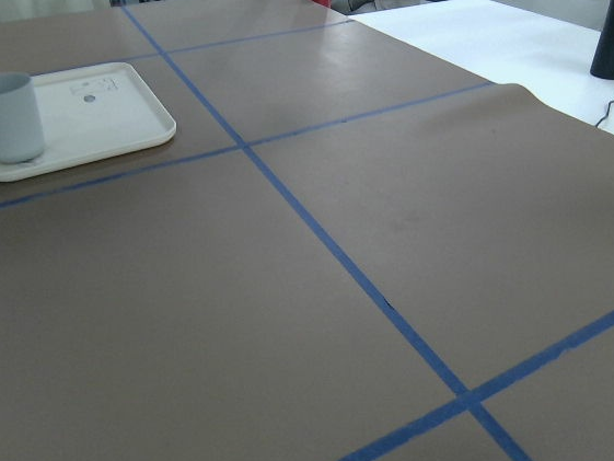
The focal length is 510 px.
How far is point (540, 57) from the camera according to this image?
1.14 m

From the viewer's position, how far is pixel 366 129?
2.086 feet

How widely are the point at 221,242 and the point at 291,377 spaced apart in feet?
0.54

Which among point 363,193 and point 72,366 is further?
point 363,193

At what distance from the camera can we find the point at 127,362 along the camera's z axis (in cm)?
35.5

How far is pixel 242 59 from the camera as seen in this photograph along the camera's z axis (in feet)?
2.84

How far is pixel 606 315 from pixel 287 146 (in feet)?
1.24

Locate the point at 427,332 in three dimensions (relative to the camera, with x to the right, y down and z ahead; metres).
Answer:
(0.088, 0.074, 0.368)

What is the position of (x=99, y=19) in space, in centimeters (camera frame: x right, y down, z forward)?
(-45.1, -45.9, 110.1)

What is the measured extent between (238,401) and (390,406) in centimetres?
9.7

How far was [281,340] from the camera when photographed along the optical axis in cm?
36.7

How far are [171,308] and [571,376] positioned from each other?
290 mm

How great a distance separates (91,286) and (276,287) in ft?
0.50

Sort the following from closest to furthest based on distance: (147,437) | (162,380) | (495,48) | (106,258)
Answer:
1. (147,437)
2. (162,380)
3. (106,258)
4. (495,48)

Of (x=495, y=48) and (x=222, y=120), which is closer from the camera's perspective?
(x=222, y=120)

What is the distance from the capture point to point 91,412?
32.4cm

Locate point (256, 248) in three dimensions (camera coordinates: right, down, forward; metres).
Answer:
(-0.045, 0.016, 0.453)

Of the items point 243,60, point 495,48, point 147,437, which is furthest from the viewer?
point 495,48

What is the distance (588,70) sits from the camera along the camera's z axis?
106.3 centimetres

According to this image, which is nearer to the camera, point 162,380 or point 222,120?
point 162,380

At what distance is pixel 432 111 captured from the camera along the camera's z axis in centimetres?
67.5

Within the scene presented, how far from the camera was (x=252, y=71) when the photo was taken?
0.81m

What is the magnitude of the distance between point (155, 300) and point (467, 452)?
251 mm
